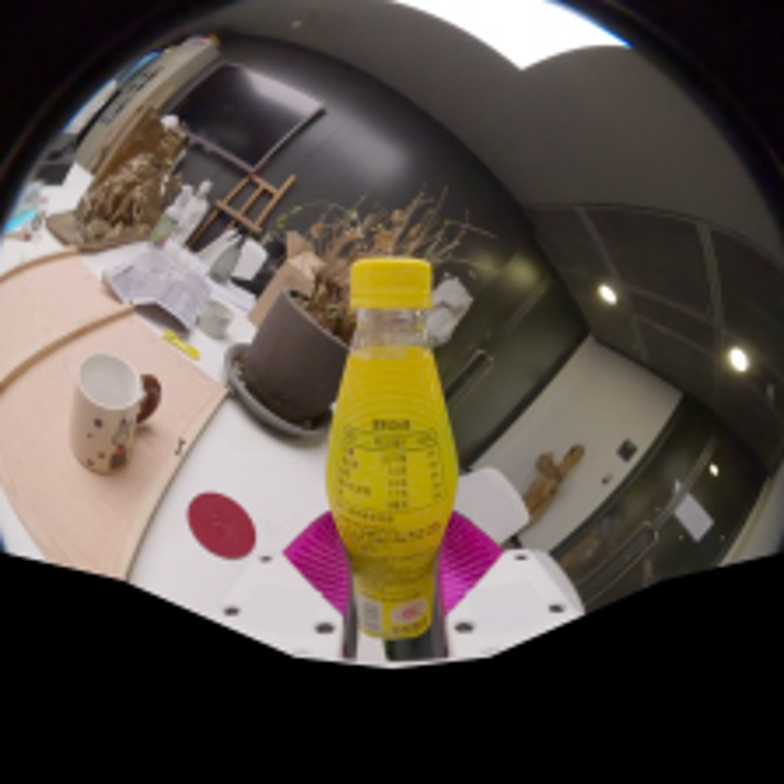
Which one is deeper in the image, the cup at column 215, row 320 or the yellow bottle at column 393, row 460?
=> The cup.
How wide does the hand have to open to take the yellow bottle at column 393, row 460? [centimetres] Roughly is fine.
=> 4 centimetres.
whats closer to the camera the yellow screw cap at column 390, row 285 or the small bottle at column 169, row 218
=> The yellow screw cap.
